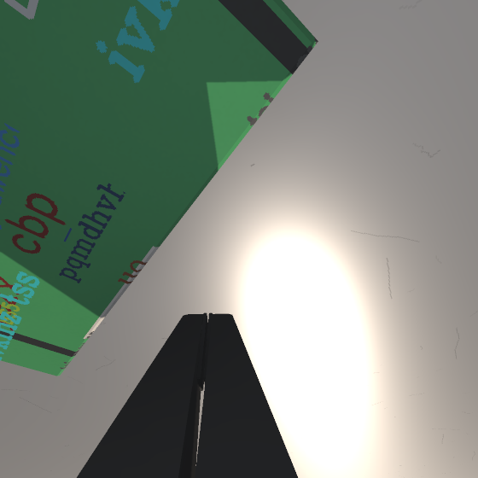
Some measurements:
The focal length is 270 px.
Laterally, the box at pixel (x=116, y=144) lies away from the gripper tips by 0.01 m to the left.
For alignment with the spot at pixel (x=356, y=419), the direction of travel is right.
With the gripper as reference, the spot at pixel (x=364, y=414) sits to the right.
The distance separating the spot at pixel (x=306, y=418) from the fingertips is 0.24 m.
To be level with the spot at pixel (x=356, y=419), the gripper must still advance 0.04 m.
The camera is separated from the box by 0.05 m.
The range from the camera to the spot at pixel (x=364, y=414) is 0.26 m.
